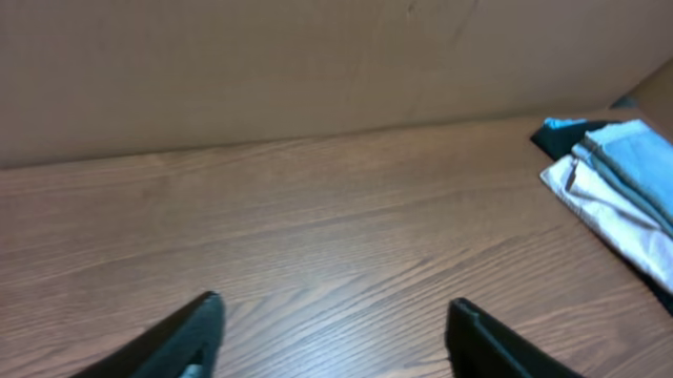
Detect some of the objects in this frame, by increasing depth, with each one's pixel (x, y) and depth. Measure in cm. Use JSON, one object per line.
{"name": "folded white cloth", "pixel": [637, 236], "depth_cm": 56.1}
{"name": "folded light blue cloth", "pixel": [631, 156], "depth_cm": 62.0}
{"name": "folded black cloth", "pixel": [556, 142], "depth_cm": 68.8}

